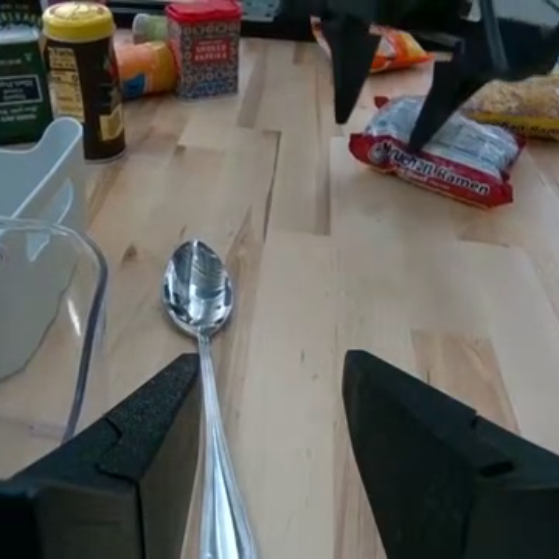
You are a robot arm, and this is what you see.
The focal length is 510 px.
If I want a cropped picture showing the spoon at [197, 295] without the packet at [434, 148], should I cut from the left or right side?

right

In OpenGL-style texture coordinates with v = 0 at the bottom of the image, which has the greater v, the packet at [434, 148] or the spoon at [197, 295]?

the packet

Suppose the image is rotated so its left edge becomes the top edge. Would the spoon at [197, 295] be below or above the packet at [434, 148]?

above

